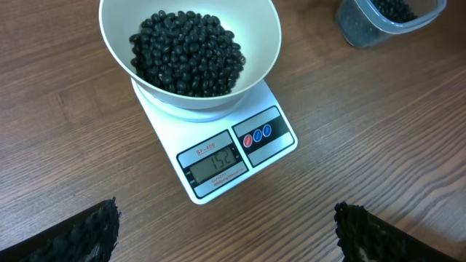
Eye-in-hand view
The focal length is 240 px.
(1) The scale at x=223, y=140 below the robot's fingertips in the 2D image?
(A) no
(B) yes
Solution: (A) no
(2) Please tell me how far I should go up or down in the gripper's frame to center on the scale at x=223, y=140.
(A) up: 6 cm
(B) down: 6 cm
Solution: (B) down: 6 cm
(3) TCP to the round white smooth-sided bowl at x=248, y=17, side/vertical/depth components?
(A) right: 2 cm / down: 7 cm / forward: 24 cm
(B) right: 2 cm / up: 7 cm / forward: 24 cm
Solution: (B) right: 2 cm / up: 7 cm / forward: 24 cm
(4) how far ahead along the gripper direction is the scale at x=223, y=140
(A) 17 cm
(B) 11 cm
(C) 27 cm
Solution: (A) 17 cm
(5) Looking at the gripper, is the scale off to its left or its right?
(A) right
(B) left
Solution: (B) left
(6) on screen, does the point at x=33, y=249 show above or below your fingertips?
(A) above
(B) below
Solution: (B) below
